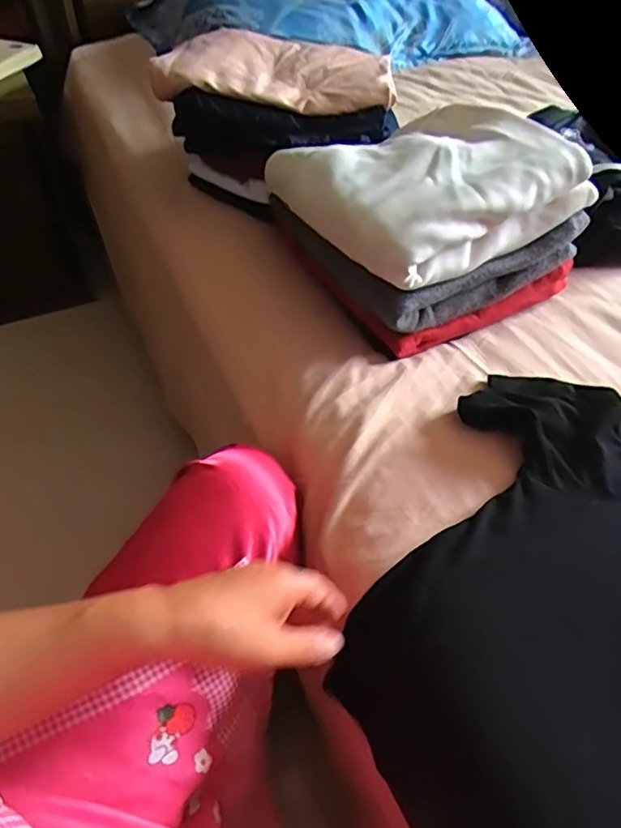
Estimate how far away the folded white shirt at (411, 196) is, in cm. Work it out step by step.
Edge pixels: (308, 226), (587, 152)
Physical size ≈ 31.6 cm
Apparent size = √((587 − 308)² + (226 − 152)²) = 289 px
Focal length ≈ 570 px
Distance = focal length × physical size ÷ apparent size = 570 × 31.6 ÷ 289 = 62.3 cm
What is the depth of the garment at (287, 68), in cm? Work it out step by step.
Edge pixels: (149, 63), (395, 88)
Physical size ≈ 31.8 cm
Apparent size = √((395 − 149)² + (88 − 63)²) = 247 px
Distance = focal length × physical size ÷ apparent size = 570 × 31.8 ÷ 247 = 73.4 cm
